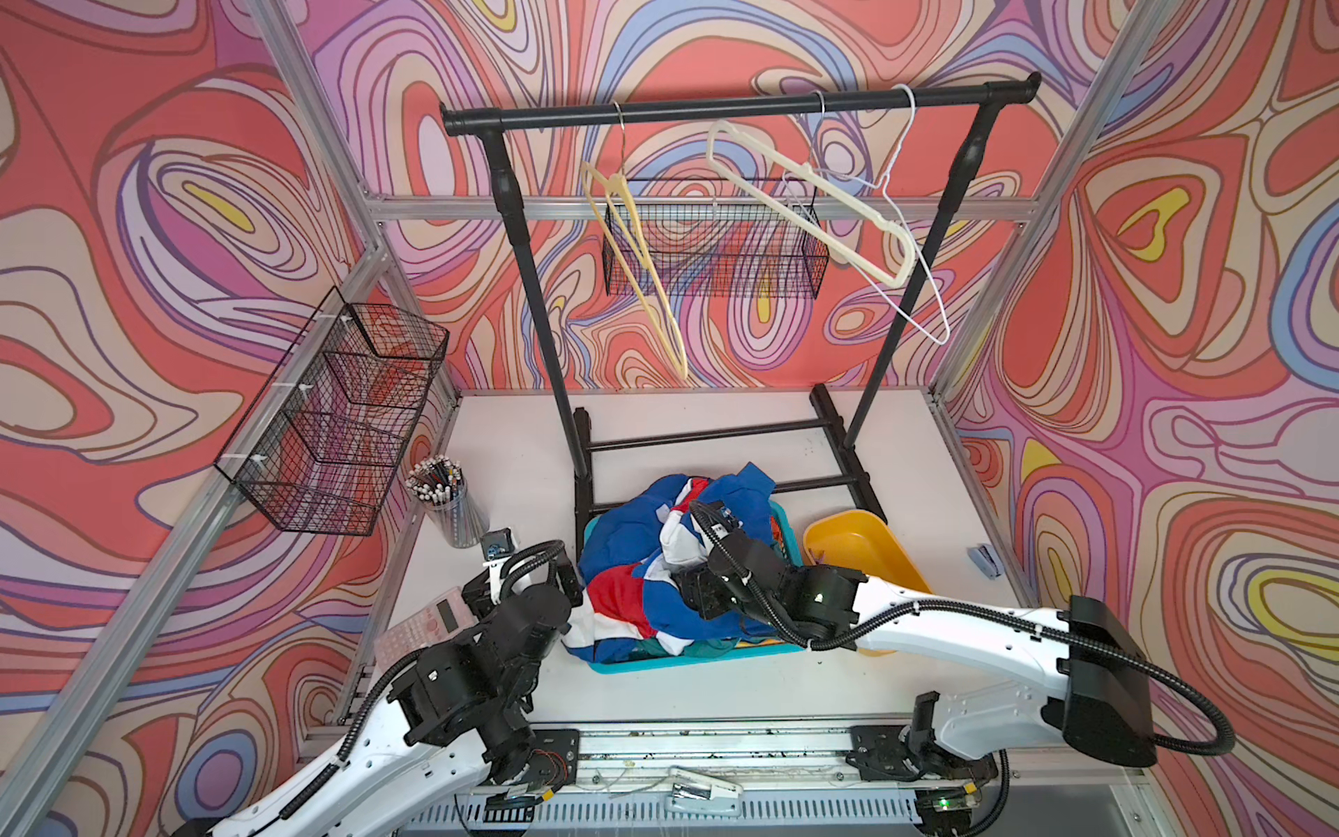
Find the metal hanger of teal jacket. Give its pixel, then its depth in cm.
(826, 240), 64.6 cm
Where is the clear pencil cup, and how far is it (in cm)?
(439, 484), 83.5 cm
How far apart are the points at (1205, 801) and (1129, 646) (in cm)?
44.9
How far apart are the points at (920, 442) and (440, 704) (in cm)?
103.2
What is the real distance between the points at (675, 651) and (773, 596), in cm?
24.4
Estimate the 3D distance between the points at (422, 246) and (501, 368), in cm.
31.3
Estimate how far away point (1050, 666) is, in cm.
42.6
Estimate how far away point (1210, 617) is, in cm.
63.7
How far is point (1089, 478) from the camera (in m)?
0.82
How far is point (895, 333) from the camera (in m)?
0.85
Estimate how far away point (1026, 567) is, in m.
0.98
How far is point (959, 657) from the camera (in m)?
0.48
